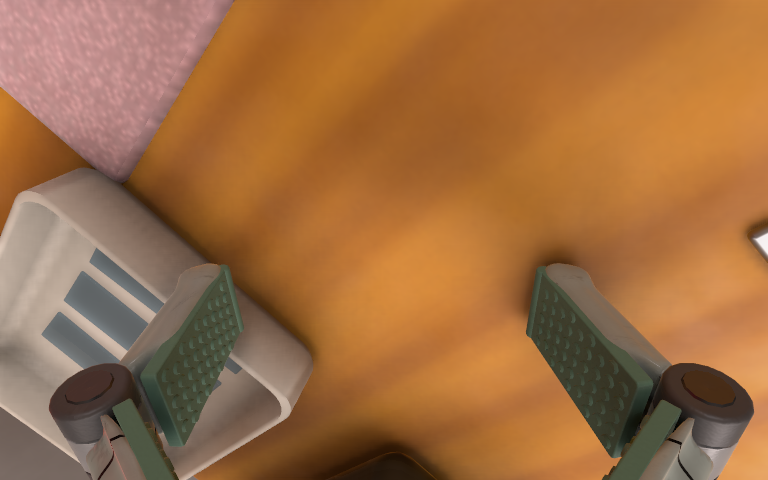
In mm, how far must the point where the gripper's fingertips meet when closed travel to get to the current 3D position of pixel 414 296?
13

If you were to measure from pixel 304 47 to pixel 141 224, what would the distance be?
0.082 m

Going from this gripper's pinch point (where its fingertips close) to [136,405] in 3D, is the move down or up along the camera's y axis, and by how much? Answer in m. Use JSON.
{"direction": "down", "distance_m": 0.018}

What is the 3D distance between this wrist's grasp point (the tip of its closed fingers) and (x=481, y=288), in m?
0.029

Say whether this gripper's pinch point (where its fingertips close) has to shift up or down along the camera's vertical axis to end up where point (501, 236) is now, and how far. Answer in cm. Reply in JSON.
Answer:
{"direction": "up", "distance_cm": 1.8}

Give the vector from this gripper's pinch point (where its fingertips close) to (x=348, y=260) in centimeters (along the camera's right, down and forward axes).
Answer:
(-1.4, -1.0, 1.0)

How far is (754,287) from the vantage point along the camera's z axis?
11.6 centimetres

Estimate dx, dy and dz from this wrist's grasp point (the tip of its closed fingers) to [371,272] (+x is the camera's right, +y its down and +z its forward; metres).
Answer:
(-0.006, -0.006, 0.010)

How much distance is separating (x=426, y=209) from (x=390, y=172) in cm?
1.5

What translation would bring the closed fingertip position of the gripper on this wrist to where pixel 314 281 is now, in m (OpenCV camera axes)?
(-0.026, -0.002, 0.018)

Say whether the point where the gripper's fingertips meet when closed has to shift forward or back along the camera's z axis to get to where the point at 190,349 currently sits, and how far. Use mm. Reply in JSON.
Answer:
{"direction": "back", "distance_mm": 27}

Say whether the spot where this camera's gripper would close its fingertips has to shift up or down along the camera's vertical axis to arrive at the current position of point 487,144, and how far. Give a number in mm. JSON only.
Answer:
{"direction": "up", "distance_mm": 42}

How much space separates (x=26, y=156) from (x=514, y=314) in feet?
0.588

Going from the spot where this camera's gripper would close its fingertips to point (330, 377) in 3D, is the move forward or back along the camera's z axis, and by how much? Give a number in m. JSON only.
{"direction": "forward", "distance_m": 0.041}

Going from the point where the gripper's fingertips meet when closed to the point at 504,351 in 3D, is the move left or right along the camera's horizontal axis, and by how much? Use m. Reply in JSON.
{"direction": "right", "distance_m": 0.038}

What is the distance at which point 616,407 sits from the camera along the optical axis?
0.094 metres

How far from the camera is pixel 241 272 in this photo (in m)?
0.160

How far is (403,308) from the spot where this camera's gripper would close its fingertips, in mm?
16

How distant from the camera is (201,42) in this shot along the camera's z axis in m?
0.120

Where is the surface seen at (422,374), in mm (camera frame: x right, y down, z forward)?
(14, 49, 162)
